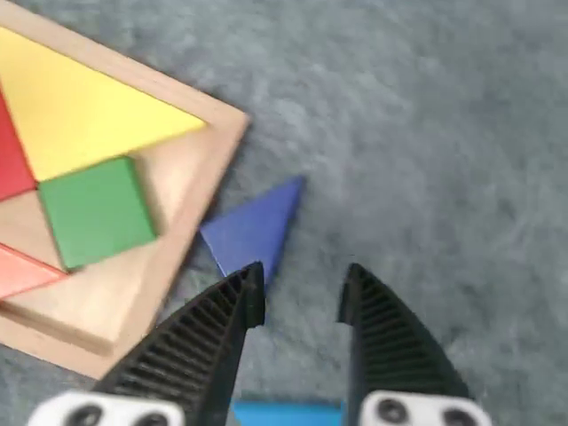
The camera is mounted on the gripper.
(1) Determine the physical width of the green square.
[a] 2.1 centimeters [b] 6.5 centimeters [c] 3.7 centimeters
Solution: c
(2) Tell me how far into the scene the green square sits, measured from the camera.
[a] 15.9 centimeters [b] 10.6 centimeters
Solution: a
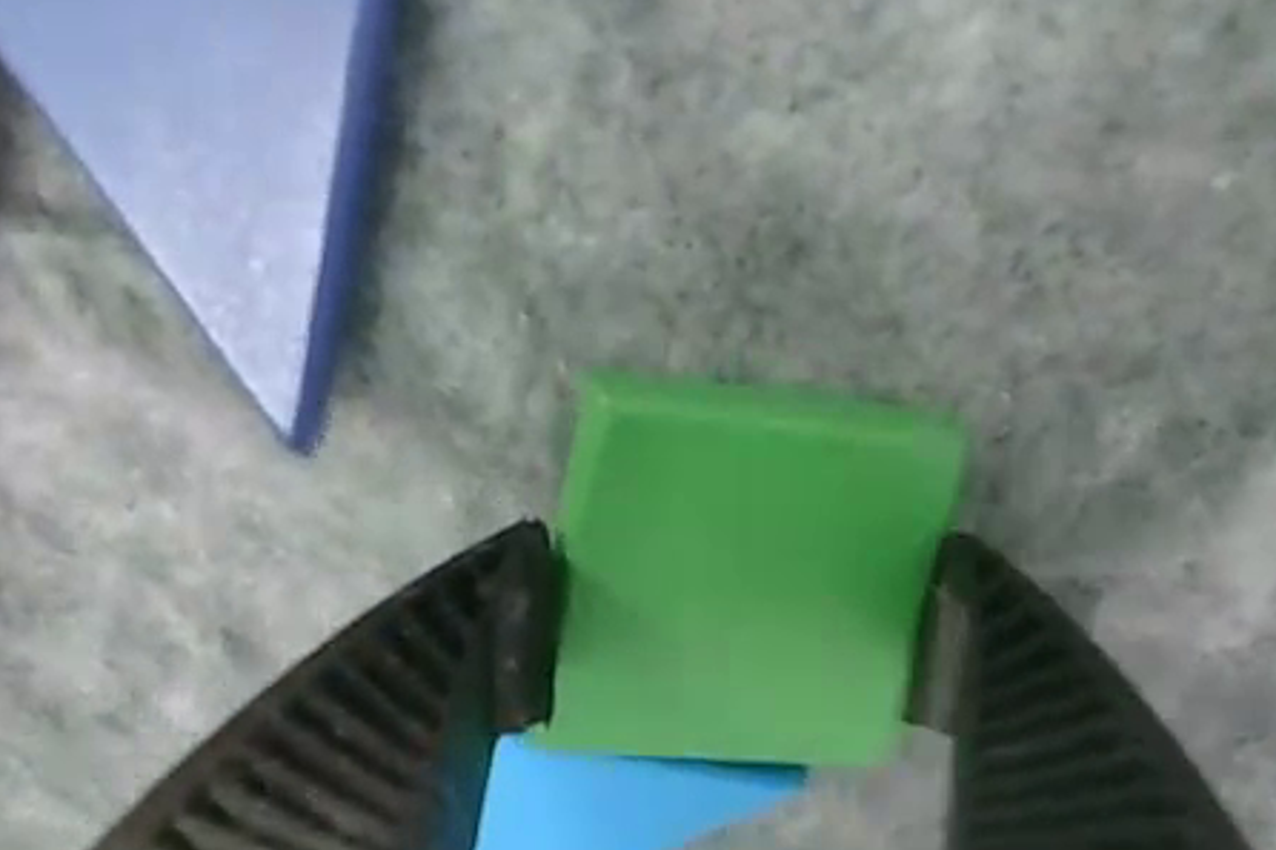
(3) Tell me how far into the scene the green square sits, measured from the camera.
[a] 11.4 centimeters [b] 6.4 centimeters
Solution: a
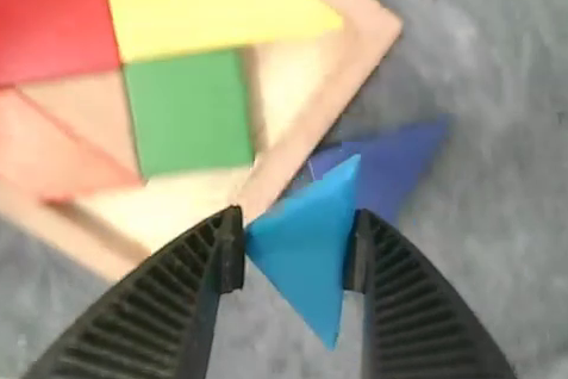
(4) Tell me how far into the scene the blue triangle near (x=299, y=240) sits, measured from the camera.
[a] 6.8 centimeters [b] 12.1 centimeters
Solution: b
